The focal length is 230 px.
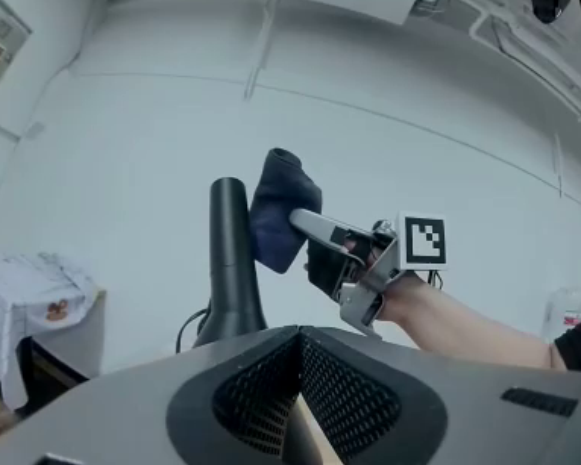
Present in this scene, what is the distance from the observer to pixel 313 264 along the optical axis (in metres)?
0.306

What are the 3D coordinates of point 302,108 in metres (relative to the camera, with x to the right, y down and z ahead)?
(0.070, -0.742, 1.249)

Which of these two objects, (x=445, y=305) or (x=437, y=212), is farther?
(x=437, y=212)

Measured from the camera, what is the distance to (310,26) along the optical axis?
1.319 meters

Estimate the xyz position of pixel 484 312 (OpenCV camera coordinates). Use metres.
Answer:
(1.202, 0.529, 1.145)

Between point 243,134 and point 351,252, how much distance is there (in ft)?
3.893

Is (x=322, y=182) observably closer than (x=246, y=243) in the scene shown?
No

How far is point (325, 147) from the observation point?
48.34 inches

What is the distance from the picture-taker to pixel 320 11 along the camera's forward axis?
4.388 feet

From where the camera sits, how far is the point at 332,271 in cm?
28.8

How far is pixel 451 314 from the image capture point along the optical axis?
0.229 m

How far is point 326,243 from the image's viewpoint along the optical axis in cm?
25.8

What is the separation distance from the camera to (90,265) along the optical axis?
115.8 centimetres

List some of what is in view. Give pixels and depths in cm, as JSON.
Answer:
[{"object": "cloth", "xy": [282, 202], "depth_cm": 28.2}]

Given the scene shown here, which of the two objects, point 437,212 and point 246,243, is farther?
point 437,212

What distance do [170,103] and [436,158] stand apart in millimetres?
1724

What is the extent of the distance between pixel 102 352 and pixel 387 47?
2.842 meters

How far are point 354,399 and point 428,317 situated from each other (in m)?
0.219
